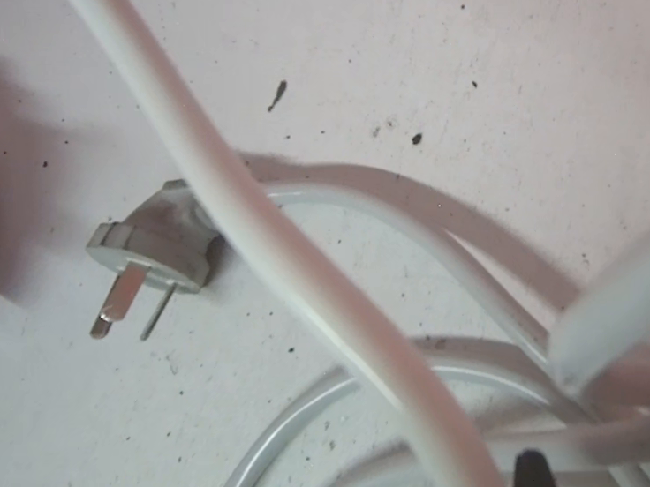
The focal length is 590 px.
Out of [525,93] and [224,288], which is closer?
[525,93]

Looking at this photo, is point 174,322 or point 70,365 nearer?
point 174,322

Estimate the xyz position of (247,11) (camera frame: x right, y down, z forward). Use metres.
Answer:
(-0.027, -0.080, 0.224)

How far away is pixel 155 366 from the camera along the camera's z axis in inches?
9.04

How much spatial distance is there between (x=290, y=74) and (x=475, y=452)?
0.152 metres

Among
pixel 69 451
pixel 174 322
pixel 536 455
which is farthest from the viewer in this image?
pixel 69 451

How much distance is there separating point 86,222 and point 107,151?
27mm

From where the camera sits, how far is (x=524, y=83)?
148mm

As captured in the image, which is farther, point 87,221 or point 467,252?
point 87,221

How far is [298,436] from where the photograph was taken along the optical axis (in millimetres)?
188

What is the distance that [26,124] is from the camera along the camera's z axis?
1.009 ft

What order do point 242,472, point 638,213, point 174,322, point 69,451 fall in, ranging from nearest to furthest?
point 638,213, point 242,472, point 174,322, point 69,451

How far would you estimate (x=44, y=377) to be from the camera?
0.270 m

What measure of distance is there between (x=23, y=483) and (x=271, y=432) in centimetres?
12.2

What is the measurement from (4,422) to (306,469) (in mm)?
148

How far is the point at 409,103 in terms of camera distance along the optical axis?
0.172m

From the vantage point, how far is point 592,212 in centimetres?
13.4

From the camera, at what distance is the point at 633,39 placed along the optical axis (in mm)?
129

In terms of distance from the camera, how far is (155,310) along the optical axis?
9.11 inches

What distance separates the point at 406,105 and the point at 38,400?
0.181 meters

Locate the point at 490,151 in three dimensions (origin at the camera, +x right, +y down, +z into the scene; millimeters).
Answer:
(44, -23, 153)

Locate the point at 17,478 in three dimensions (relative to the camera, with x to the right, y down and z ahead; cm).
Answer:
(-10.5, 7.7, 27.1)
